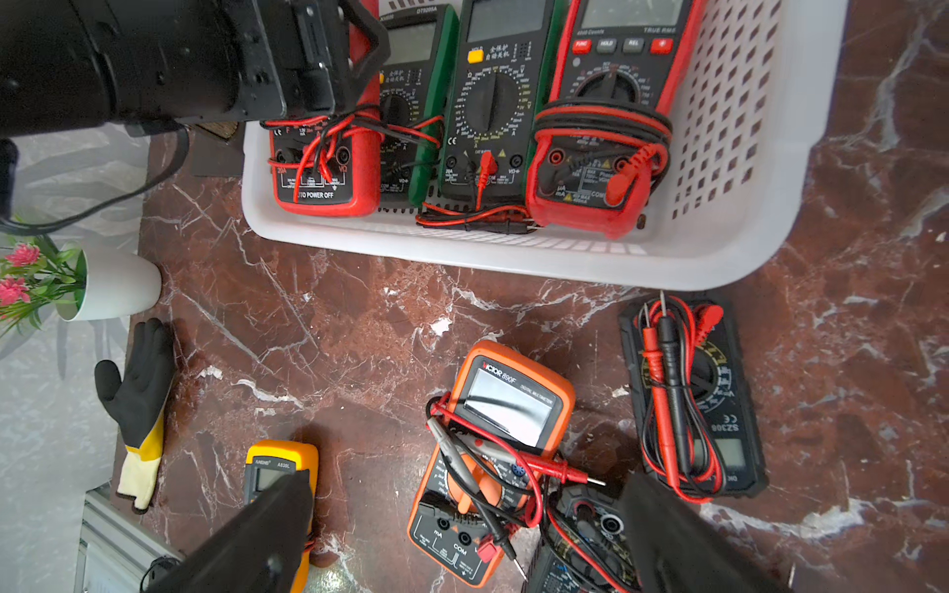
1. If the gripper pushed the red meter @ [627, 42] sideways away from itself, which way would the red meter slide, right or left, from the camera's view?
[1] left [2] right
[2]
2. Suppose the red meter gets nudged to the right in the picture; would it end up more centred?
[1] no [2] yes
[1]
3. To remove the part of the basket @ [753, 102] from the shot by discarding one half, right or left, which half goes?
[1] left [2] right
[2]
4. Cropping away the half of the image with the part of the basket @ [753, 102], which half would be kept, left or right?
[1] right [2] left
[2]
